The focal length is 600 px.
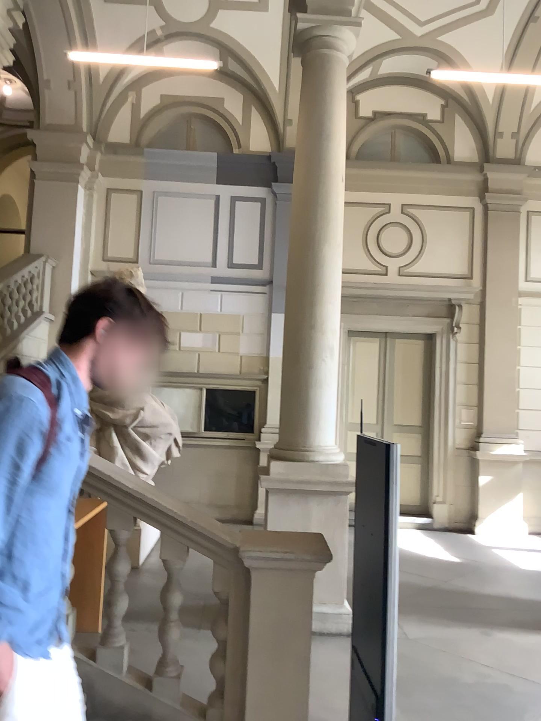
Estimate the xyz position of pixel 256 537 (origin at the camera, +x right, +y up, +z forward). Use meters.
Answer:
(-0.06, -0.91, 2.96)

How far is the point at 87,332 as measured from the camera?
1.43 metres

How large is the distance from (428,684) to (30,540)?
152 inches

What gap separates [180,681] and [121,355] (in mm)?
3499

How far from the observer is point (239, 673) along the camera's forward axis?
9.35 ft

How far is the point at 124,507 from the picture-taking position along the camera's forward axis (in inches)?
115

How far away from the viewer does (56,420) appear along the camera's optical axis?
53.3 inches

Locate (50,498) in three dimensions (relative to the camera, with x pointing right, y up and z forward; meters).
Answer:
(-0.51, -0.34, 1.39)

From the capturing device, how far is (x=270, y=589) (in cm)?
284

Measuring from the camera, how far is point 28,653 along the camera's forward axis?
1408 millimetres

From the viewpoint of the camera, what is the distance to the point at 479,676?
171 inches

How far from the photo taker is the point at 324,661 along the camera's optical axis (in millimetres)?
4312

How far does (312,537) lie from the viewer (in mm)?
2969

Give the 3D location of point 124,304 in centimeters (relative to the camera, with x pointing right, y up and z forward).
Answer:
(-35, 12, 147)
